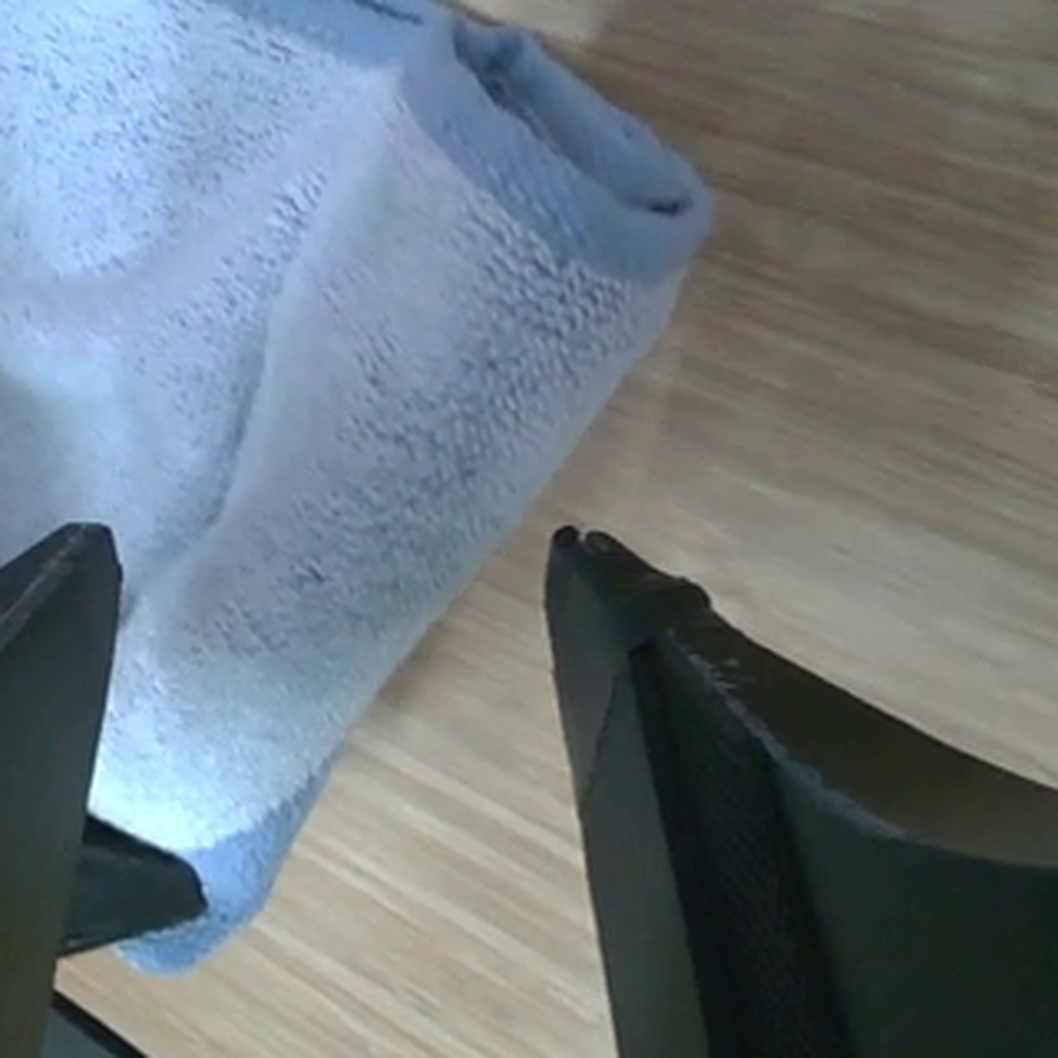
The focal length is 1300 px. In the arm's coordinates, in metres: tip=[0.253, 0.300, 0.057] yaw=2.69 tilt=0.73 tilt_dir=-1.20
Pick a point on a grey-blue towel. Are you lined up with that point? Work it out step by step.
Grey-blue towel: pixel (157, 411)
Where the gripper would land if lowered vertically: (363, 538)
Error right in the picture ≈ -0.050 m
Error up in the picture ≈ -0.003 m
Picture right, in the arm's axes = (cos(yaw), sin(yaw)) = (cos(2.69), sin(2.69)) = (-0.900, 0.436)
Picture up, in the arm's axes = (-sin(yaw), cos(yaw)) = (-0.436, -0.900)
Move = error right · picture right + error up · picture up = -0.050 · (-0.900, 0.436) + (-0.003) · (-0.436, -0.900) = (0.046, -0.019) m
Goal = tip + move = (0.253, 0.300) + (0.046, -0.019) = (0.299, 0.281) m
Distance to move = √(0.046² + (-0.019)²) = 0.050 m
Lined up (within 0.02 m)? 0.050 ≥ 0.02, so no
